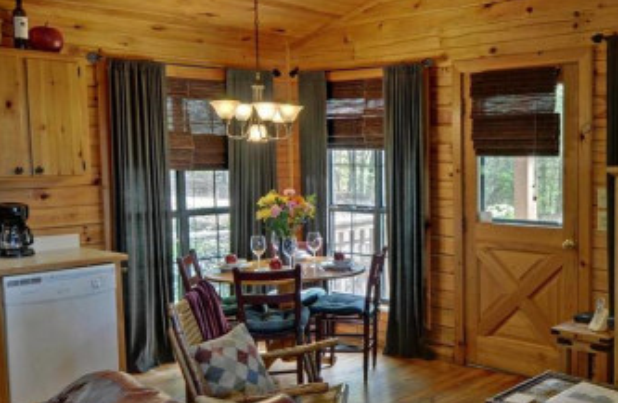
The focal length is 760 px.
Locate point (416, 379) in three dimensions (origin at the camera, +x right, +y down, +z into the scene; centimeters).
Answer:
(75, 124, 521)

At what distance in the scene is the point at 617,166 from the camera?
13.3ft

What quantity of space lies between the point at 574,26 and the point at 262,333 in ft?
9.00

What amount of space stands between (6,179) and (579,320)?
11.8 ft

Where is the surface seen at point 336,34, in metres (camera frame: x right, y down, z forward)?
(0.25, -1.34, 6.25)

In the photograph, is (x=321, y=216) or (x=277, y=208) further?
(x=321, y=216)

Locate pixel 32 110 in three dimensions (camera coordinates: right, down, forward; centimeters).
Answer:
(-164, -55, 517)

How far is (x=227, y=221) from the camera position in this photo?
653 cm

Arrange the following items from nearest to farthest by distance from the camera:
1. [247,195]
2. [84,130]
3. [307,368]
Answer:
[307,368], [84,130], [247,195]

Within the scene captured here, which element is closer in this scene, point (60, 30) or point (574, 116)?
point (574, 116)

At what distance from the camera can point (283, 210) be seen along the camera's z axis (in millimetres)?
5367

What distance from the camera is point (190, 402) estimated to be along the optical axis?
128 inches

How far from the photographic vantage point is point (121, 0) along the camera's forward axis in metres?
5.44

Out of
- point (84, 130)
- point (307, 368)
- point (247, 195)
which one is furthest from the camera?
point (247, 195)

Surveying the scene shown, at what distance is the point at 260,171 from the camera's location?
257 inches

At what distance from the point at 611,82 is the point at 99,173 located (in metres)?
3.57

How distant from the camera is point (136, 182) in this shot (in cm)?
582

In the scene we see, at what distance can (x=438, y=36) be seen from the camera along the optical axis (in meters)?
5.47

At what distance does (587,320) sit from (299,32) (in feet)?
11.3

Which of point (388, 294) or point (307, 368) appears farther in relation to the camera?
point (388, 294)

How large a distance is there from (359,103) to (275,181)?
1037mm

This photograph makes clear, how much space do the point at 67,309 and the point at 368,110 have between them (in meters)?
2.61

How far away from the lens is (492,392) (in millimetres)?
4812
